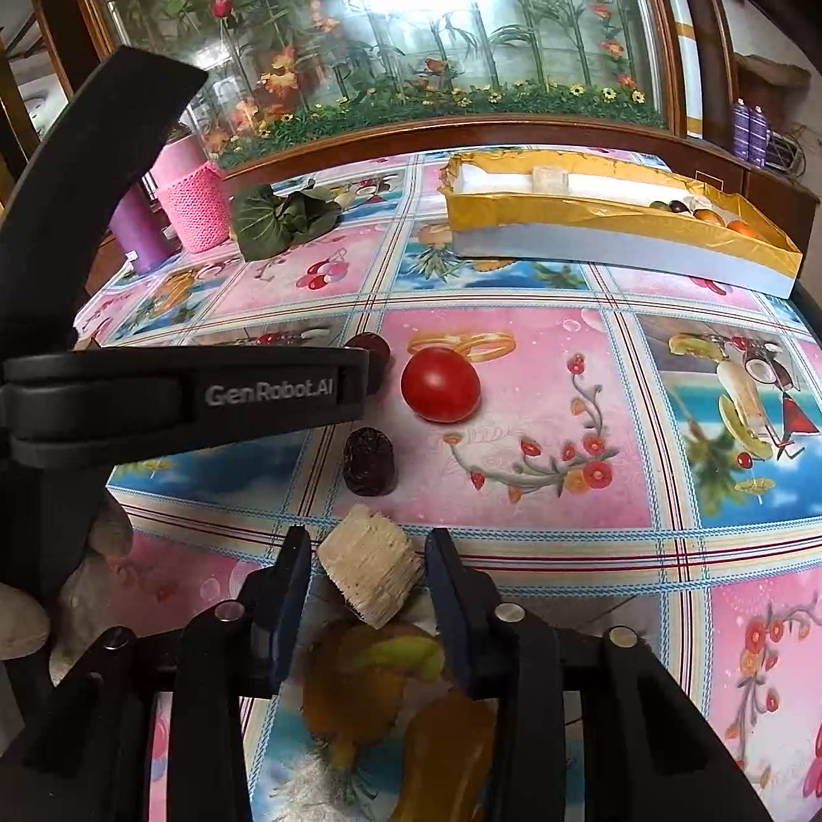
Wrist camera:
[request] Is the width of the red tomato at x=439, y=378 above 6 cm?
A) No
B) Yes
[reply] A) No
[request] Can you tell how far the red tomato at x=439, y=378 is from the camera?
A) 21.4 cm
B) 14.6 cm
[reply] B) 14.6 cm
